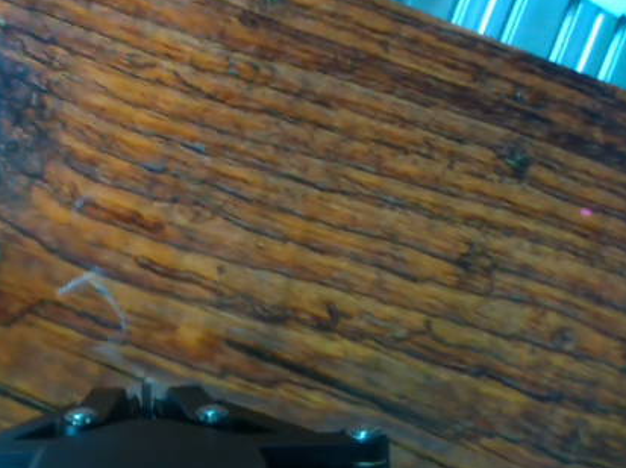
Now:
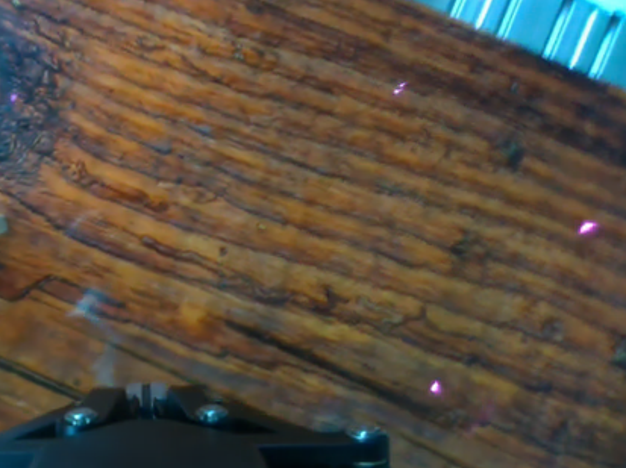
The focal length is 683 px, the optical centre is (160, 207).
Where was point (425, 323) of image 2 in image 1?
[430, 336]
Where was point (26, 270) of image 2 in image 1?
[19, 294]
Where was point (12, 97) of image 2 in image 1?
[0, 120]
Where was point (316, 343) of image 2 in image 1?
[318, 359]
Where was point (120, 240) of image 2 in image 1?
[115, 261]
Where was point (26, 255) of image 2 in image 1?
[19, 279]
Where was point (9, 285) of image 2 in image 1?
[3, 310]
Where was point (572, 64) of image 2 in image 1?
[579, 68]
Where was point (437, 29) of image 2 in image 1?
[437, 37]
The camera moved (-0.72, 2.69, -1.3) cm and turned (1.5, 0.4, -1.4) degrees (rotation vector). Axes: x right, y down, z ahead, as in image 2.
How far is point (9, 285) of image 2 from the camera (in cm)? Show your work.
In image 1: (3, 310)
Lens distortion: small
Corrected for the turn = (3, 310) rotated by (-1.5, -0.4, 1.4) degrees = (-5, 325)
Disparity in y = 325 - 285 = 40 px
Pixels from centre = 325 - 207 = 118 px
Depth = (focal length · move down - pixels from centre · move ahead) / disparity = (683 · 2.69 - 118 · (-1.3)) / 40 = (1837.27 - (-153.4)) / 40 = 1990.67 / 40 = 49.8 cm
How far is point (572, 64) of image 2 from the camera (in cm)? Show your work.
In image 1: (579, 68)
Lens distortion: small
Corrected for the turn = (579, 68) rotated by (-1.5, -0.4, 1.4) degrees = (574, 97)
Disparity in y = 97 - 64 = 33 px
Pixels from centre = 97 - 207 = -110 px
Depth = (focal length · move down - pixels from centre · move ahead) / disparity = (683 · 2.69 - (-110) · (-1.3)) / 33 = (1837.27 - 143) / 33 = 1694.27 / 33 = 51.3 cm
